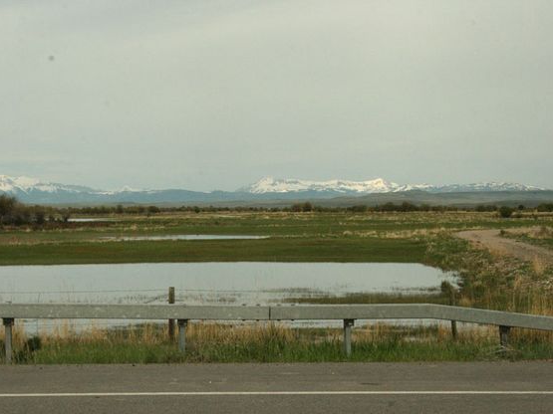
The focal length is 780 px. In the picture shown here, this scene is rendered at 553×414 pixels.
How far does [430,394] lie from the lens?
9596 millimetres

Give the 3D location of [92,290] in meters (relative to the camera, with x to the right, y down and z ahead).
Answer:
(-7.44, 3.36, 31.38)

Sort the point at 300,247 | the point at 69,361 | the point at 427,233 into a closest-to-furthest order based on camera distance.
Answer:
1. the point at 69,361
2. the point at 300,247
3. the point at 427,233

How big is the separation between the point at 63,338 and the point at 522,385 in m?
8.42

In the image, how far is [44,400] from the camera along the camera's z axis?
9387mm

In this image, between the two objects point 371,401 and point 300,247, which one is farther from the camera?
point 300,247

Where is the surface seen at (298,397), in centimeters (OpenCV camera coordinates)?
(27, 232, 947)

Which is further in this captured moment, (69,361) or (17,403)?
(69,361)

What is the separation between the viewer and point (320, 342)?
44.6ft

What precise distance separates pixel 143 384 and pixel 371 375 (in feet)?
10.4

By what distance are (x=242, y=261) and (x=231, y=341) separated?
1369 inches

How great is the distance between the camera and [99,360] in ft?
40.6

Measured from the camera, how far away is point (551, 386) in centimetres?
1005

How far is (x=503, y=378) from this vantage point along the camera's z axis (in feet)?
35.2

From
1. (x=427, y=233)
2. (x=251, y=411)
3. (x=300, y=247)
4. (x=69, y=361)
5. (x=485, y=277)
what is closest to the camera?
(x=251, y=411)

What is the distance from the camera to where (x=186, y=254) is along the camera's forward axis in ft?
174

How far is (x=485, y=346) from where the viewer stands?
13.0 meters

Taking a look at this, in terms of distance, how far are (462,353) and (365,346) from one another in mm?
1616

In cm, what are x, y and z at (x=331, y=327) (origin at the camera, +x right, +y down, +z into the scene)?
(133, 295, 1892)

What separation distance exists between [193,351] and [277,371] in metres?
1.96

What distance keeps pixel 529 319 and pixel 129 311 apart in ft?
21.2

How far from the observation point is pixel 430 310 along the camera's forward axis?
1284 cm

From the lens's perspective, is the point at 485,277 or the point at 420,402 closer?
the point at 420,402
